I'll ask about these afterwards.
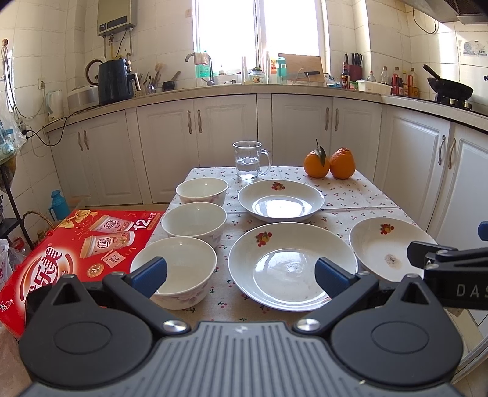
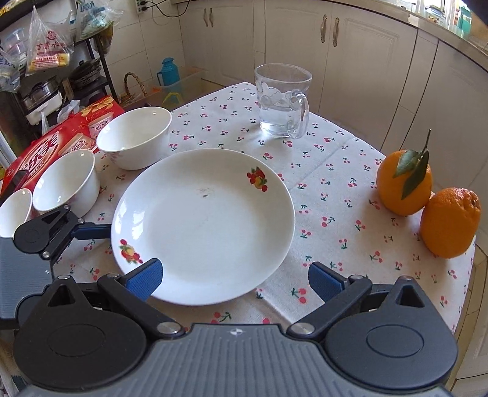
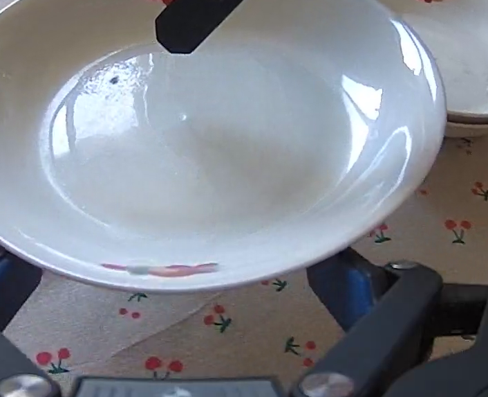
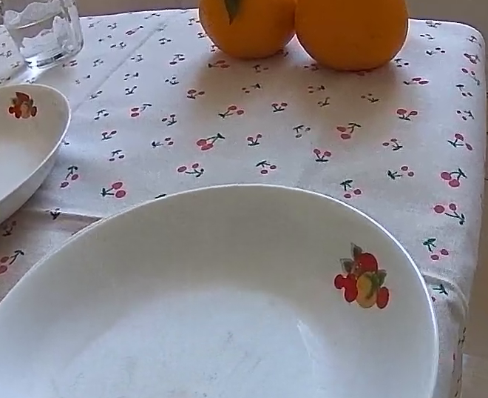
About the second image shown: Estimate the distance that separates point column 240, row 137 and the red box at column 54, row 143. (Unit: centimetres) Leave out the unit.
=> 49.4
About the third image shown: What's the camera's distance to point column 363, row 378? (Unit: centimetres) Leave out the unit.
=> 6.8
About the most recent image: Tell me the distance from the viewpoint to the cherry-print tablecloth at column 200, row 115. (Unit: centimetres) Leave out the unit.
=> 37.6
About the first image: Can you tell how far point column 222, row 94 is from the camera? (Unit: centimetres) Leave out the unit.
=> 118.1
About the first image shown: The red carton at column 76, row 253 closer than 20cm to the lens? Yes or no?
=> No.
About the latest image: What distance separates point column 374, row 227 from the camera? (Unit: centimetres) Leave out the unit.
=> 18.6
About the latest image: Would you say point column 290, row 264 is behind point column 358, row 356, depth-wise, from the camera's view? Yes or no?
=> Yes.
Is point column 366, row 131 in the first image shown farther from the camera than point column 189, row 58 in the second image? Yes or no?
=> No.
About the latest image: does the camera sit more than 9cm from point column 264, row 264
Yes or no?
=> Yes.
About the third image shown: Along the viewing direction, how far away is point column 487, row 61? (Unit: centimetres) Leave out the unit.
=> 32.1
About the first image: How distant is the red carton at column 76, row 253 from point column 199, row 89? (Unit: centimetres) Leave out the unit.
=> 108.5
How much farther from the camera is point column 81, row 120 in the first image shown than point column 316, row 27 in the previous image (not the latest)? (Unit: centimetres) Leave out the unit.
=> 99.7
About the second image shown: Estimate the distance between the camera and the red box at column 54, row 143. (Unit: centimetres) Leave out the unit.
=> 43.4
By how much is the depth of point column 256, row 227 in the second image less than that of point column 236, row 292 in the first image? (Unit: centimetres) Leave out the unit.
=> 5.3
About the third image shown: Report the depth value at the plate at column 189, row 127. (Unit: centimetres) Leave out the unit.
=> 18.7
